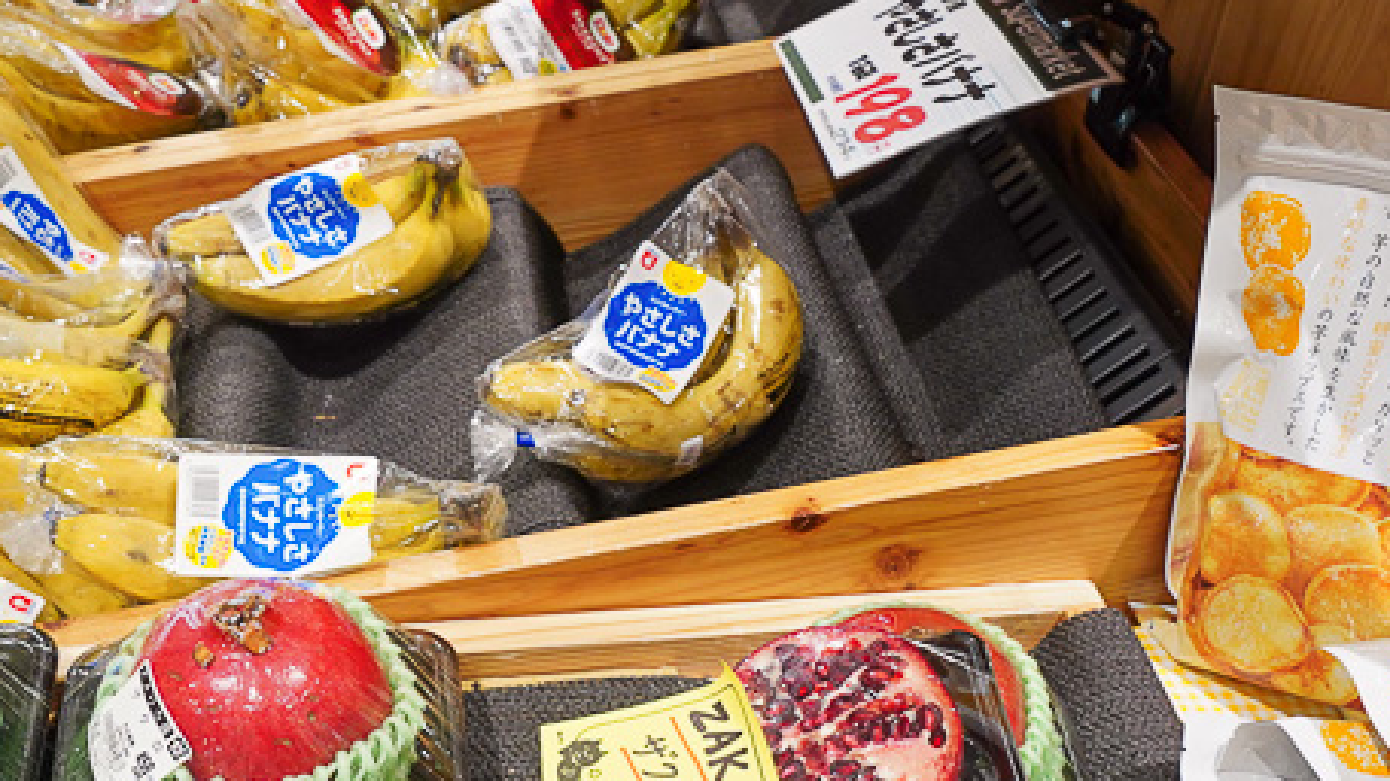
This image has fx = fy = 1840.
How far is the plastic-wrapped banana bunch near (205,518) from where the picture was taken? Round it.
78 centimeters
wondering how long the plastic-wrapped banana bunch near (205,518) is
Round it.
21 centimeters
